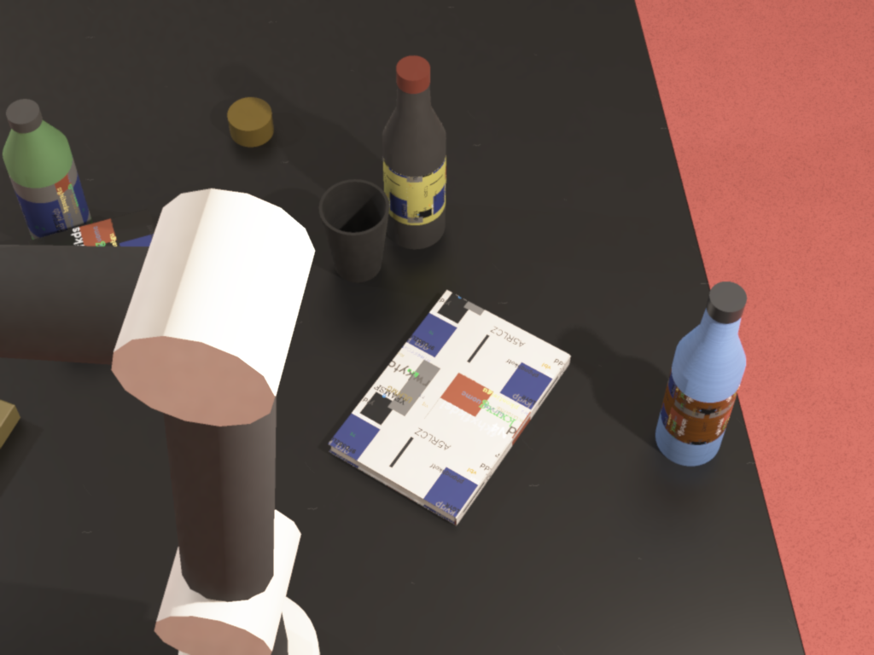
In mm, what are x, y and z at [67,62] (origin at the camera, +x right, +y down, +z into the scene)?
(-402, -288, 1677)

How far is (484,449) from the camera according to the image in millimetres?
1399

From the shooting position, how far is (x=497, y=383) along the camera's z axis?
1437 mm

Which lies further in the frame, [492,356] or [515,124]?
[515,124]

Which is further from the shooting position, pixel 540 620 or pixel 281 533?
pixel 540 620

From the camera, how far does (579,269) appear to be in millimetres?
1528

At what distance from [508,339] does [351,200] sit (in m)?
0.204

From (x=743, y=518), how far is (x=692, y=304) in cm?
23.3

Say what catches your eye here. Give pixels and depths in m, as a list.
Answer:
- bottle (415, 160): 1.425 m
- book (450, 406): 1.424 m

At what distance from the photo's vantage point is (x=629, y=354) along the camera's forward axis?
4.835 ft

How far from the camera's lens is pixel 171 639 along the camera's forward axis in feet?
3.738

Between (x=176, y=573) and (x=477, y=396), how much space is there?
39.6cm

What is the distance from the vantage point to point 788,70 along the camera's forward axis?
2524 millimetres

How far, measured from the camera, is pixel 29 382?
1.455m

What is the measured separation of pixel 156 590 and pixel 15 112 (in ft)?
1.479

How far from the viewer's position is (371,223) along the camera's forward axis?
1.509 metres

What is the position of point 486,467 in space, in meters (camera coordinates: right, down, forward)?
(0.044, 0.126, 1.389)
